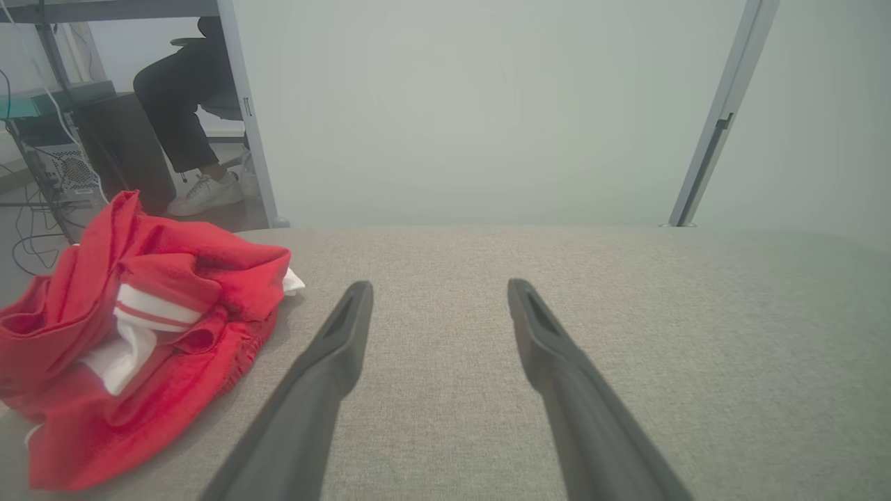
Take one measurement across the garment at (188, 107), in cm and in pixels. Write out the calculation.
True size ~ 43.2 cm
Edge pixels: (176, 52), (202, 166)
Size in pixels = sqrt((202 - 176)**2 + (166 - 52)**2) = 117 px
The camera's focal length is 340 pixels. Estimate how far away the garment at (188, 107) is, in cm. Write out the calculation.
Depth = focal length * true size / size in pixels = 340 * 43.2 / 117 = 125.5 cm
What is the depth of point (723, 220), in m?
0.87
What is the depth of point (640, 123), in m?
0.73
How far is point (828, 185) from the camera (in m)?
0.82
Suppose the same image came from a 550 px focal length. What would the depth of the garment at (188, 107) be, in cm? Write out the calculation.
Depth = focal length * true size / size in pixels = 550 * 43.2 / 117 = 203.1 cm
